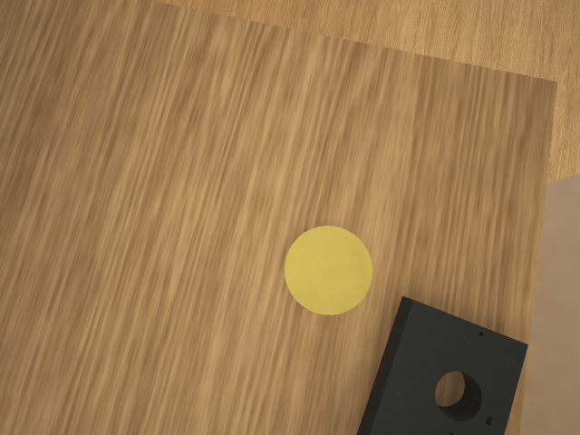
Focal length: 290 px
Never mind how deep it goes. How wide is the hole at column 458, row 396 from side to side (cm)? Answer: 4.7
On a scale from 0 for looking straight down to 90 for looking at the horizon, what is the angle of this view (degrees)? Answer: 8
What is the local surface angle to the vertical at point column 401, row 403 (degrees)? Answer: 90
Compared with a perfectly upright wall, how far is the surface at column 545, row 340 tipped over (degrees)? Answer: 0
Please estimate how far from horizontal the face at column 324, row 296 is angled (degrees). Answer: 0
